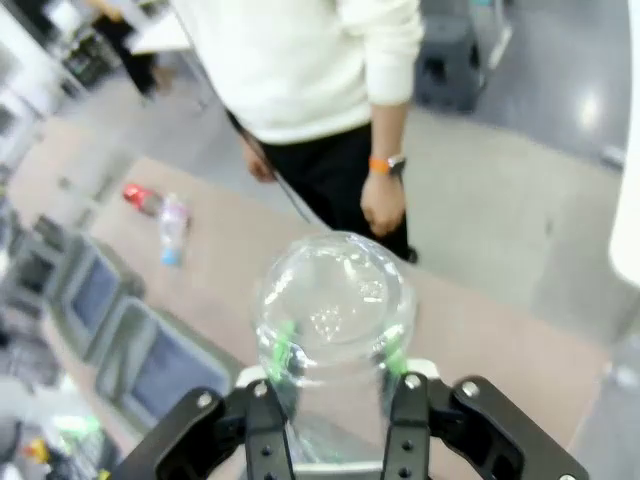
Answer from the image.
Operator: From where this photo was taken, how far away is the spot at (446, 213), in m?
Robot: 1.56
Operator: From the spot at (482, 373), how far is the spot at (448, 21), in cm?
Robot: 168
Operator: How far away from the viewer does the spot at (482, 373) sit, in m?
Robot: 0.45
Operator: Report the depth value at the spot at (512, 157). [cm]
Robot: 154
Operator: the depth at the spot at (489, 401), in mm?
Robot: 84
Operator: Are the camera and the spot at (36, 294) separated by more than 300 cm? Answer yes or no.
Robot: No
